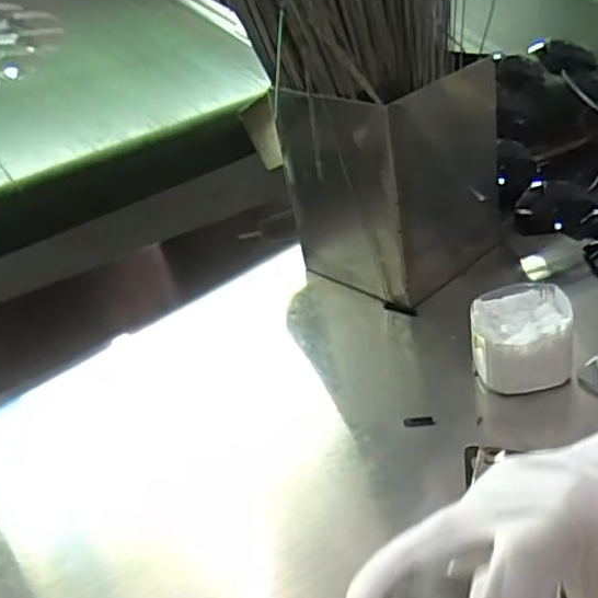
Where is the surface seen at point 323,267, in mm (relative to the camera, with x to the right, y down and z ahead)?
(27, -33, 722)

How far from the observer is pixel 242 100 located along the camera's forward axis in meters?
0.802

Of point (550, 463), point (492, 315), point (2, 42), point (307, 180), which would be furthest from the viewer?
point (2, 42)

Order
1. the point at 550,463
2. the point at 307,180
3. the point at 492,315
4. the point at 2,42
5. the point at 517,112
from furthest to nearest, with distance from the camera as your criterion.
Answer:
the point at 2,42
the point at 517,112
the point at 307,180
the point at 492,315
the point at 550,463

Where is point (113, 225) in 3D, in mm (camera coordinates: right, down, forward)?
(-204, -82, 785)

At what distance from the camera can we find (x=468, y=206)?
0.699 m

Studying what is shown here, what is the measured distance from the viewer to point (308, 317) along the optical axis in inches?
26.28

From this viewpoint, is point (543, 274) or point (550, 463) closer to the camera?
point (550, 463)

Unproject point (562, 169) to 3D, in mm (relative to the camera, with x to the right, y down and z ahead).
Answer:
(299, -147, 750)

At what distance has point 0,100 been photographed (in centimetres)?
82.6

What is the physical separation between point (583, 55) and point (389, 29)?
16.02 inches

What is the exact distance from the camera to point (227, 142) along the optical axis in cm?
78.7

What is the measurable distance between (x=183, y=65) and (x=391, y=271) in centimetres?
41.7

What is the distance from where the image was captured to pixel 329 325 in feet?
2.133

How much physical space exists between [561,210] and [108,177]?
0.482m

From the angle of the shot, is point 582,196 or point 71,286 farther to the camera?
point 71,286

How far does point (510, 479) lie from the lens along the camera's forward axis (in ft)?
0.911

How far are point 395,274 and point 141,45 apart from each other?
0.539 m

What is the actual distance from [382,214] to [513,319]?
16.7 centimetres

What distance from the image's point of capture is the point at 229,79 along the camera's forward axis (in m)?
0.812

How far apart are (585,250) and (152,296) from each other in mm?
498

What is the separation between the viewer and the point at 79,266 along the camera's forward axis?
79.4 centimetres

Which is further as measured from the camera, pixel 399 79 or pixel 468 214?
pixel 468 214
